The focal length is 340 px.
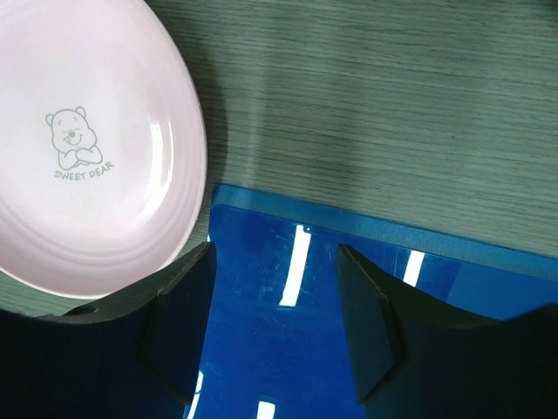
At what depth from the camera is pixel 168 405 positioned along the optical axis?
90 mm

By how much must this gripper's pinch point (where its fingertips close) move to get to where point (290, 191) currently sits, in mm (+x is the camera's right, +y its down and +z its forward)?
(9, -28, 51)

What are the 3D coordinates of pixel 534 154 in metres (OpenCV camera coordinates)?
(0.128, -0.028, 0.170)

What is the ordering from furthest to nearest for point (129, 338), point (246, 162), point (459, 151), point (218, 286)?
point (218, 286)
point (246, 162)
point (459, 151)
point (129, 338)

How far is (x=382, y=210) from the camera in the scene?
0.633 ft

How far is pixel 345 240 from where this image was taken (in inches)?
7.90

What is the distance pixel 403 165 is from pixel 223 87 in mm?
107

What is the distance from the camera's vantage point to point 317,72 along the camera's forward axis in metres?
0.18

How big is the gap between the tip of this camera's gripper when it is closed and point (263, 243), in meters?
0.06

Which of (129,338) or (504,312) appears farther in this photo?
(504,312)

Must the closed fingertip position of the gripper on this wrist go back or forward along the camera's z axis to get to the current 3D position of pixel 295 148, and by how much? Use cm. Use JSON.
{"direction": "forward", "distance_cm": 4.3}

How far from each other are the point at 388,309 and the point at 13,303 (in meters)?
0.31

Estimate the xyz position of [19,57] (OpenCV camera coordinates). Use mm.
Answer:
(-149, -87, 194)

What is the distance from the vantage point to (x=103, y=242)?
8.89 inches

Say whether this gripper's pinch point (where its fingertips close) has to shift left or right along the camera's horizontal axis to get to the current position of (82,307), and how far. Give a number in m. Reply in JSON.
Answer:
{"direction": "left", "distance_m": 0.042}

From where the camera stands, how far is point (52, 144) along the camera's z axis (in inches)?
8.37

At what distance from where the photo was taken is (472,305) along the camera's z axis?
0.20m

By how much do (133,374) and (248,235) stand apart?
5.69 inches

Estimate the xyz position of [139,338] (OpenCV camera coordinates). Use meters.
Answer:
(-0.030, 0.027, 0.071)

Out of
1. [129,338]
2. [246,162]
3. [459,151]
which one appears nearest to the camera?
[129,338]

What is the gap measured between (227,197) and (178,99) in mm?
62

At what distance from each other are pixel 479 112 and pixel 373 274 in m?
0.12

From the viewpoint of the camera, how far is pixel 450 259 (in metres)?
0.19

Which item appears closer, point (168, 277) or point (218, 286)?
point (168, 277)

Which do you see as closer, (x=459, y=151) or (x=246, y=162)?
(x=459, y=151)

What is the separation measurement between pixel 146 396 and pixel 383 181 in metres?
0.15

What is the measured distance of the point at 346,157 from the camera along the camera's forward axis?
18.8cm
